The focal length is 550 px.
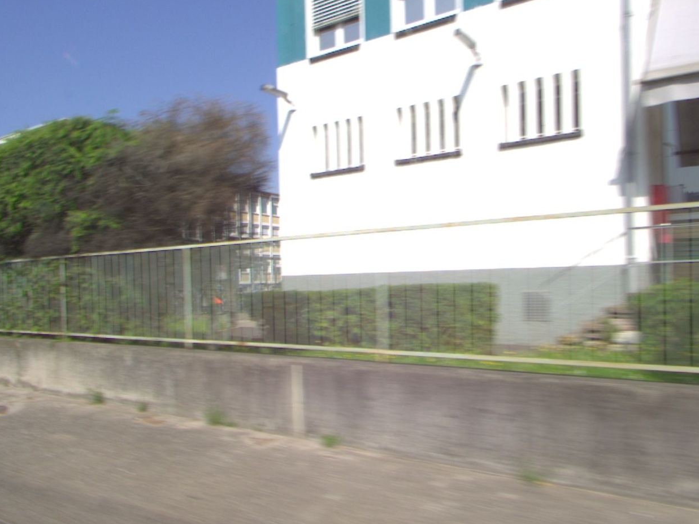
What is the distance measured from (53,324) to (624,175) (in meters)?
8.30

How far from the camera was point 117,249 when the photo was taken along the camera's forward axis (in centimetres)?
687

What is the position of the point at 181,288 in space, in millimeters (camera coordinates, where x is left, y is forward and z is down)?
(1856, 6286, 288)

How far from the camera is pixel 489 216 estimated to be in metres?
9.15

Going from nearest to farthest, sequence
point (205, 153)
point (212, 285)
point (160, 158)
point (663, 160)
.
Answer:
point (205, 153)
point (160, 158)
point (212, 285)
point (663, 160)

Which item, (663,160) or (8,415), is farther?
(663,160)

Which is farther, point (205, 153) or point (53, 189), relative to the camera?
point (53, 189)

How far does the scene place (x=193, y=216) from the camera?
6020 millimetres

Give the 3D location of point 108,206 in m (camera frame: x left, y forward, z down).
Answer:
(2.92, 7.03, -0.64)

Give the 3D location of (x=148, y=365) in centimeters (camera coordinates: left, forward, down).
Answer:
(221, 624, 111)

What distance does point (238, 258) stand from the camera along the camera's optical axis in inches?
274

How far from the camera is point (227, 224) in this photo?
6930mm

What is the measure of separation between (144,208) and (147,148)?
664mm

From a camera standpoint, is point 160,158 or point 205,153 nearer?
point 205,153

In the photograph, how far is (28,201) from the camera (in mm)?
7795

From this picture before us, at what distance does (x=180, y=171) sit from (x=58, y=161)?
192cm

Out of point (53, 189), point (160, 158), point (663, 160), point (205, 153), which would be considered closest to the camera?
point (205, 153)

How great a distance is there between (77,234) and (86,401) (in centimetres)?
197

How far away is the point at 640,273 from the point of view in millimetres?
7715

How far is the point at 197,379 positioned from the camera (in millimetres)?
5742

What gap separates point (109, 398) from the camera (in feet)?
21.9

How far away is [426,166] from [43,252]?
606 cm

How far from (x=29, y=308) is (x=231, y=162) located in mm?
4310
